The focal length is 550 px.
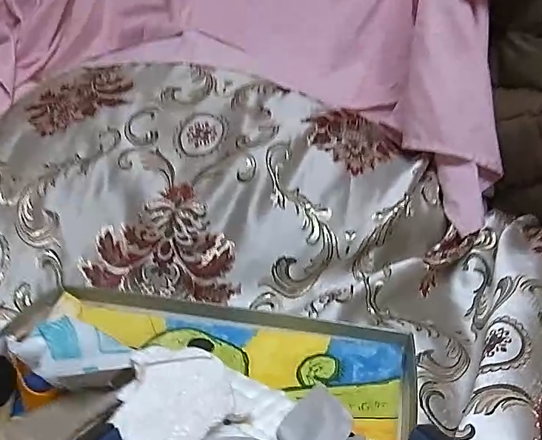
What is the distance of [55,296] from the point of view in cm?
50.7

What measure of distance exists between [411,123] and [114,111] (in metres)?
0.375

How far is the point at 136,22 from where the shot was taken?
97.4 centimetres

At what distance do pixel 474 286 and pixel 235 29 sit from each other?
608 mm

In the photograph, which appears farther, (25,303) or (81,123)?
(81,123)

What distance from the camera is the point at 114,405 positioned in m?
0.323

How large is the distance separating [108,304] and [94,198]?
129 mm

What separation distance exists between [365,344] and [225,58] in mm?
476

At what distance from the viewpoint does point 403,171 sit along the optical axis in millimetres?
642

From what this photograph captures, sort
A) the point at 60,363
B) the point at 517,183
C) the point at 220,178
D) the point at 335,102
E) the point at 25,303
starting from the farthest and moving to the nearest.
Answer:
the point at 335,102, the point at 517,183, the point at 220,178, the point at 25,303, the point at 60,363

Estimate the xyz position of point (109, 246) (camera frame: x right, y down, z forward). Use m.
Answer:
(-0.172, 0.026, 0.571)

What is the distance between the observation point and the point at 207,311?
502 mm

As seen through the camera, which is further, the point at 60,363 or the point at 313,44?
the point at 313,44

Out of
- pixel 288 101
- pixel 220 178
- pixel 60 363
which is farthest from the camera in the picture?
pixel 288 101

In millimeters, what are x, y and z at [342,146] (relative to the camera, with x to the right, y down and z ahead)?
(83, -87, 638)

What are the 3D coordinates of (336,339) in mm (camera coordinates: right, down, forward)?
(58, 105, 475)

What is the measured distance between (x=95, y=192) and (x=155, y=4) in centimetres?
53.4

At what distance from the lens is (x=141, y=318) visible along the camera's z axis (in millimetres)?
505

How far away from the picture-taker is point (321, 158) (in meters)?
0.620

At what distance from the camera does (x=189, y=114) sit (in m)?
0.665

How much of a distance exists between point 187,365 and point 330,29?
0.750 meters

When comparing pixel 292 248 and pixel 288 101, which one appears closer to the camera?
pixel 292 248

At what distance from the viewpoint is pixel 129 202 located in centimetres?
58.8
